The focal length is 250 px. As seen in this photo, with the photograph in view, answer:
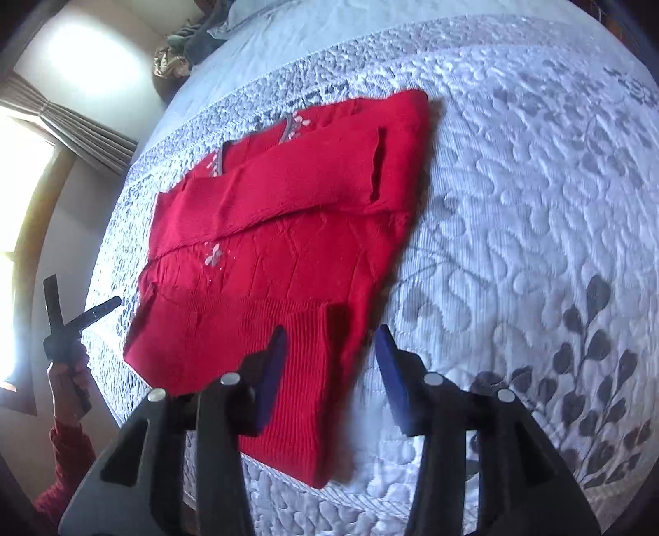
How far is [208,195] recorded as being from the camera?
1.083 ft

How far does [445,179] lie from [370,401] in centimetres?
18.2

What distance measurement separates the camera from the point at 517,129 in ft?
0.509

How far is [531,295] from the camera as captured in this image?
12.7cm

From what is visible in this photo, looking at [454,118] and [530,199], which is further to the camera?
[454,118]

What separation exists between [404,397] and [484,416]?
0.099 ft

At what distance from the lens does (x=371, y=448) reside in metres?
0.149

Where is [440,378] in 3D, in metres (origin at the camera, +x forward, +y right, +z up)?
(0.078, 0.039, -0.038)

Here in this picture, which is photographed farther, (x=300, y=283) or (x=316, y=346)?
(x=300, y=283)

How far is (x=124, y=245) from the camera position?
0.513 meters

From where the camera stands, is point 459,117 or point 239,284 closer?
point 459,117

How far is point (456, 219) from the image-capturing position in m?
0.170

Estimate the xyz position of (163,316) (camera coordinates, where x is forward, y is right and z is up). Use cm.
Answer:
(30.9, -24.4, -6.6)

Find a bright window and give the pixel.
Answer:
[24, 185]

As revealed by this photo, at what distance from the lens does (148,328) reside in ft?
1.030

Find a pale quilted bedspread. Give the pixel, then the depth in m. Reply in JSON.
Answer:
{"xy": [535, 205], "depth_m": 0.137}

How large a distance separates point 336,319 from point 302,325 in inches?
1.17

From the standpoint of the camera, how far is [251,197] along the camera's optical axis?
0.931ft

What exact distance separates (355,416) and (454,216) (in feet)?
0.539
